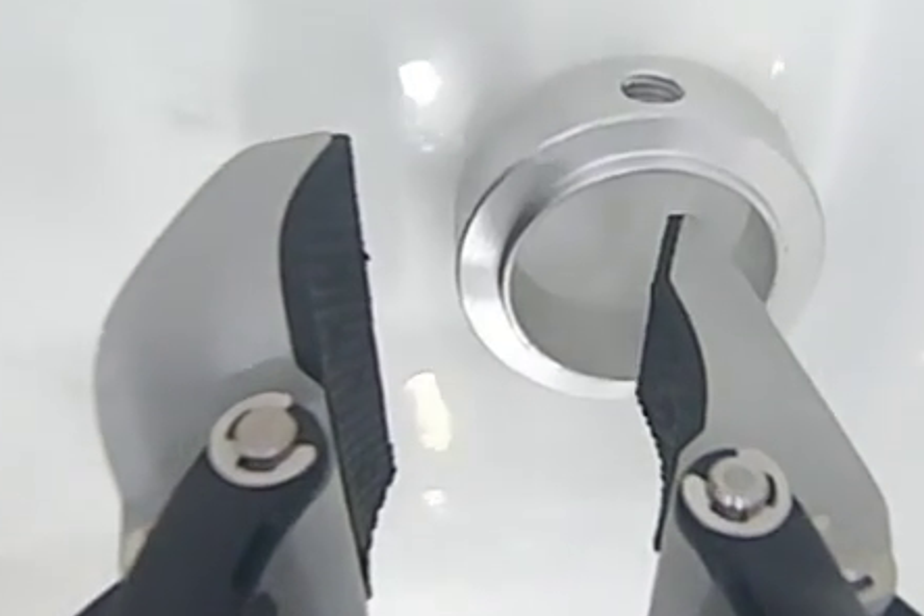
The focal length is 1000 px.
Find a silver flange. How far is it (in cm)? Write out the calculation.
Pixel: (577, 175)
Opposite edges: (461, 291), (790, 145)
Apparent size = √((790 − 461)² + (291 − 145)²) = 360 px
Actual size ≈ 4.8 cm
Distance from the camera = focal length × actual size ÷ apparent size = 1000 × 4.8 ÷ 360 = 13.3 cm
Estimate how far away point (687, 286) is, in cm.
11.9
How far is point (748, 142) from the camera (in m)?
0.127
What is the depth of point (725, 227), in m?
0.134
